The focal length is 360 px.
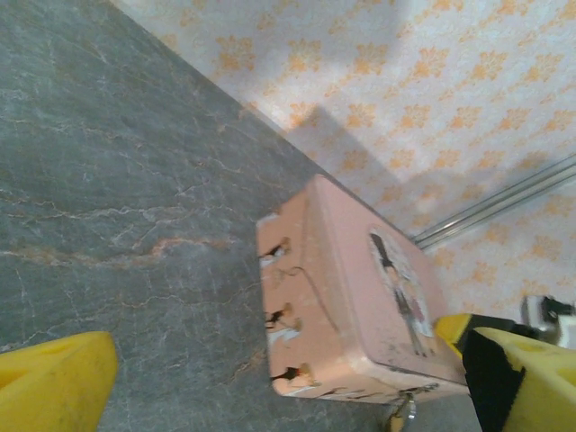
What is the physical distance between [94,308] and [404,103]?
1.729 feet

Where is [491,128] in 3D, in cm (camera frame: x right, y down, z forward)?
(37.3, -15.9, 62.9)

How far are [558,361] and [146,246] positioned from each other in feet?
0.775

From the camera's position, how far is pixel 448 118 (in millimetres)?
598

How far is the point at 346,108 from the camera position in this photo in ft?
1.823

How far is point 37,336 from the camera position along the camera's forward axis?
17.4 cm

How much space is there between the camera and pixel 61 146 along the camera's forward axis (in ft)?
0.782

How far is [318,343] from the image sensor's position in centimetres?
25.8

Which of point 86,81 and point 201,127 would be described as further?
point 201,127

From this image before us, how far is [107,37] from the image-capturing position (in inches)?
13.28

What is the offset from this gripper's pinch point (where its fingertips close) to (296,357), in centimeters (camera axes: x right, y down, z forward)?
(0.9, 7.2, 17.4)

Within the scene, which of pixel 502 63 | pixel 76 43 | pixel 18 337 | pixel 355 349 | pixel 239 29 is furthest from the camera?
pixel 502 63

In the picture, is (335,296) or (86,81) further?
(86,81)

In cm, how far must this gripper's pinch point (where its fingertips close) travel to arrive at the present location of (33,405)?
5.6

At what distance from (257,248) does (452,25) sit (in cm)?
40.4

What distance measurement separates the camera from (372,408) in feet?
1.177

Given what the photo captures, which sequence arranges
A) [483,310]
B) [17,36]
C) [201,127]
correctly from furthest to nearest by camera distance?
[483,310], [201,127], [17,36]

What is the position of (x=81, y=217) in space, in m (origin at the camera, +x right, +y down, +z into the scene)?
(-0.128, 0.000, 0.223)

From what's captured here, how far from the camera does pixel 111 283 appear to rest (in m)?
0.216

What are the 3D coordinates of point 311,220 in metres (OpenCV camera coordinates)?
(0.025, 0.004, 0.313)

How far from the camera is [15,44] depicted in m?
0.252

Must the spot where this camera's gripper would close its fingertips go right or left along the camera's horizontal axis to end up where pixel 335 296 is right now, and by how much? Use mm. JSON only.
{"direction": "right", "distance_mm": 37}

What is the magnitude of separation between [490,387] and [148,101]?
34.3cm

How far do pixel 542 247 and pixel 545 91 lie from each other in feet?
1.019

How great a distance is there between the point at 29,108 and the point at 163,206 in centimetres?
10.9

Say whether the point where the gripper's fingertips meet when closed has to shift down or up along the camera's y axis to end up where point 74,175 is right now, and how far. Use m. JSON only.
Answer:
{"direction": "up", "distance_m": 0.062}
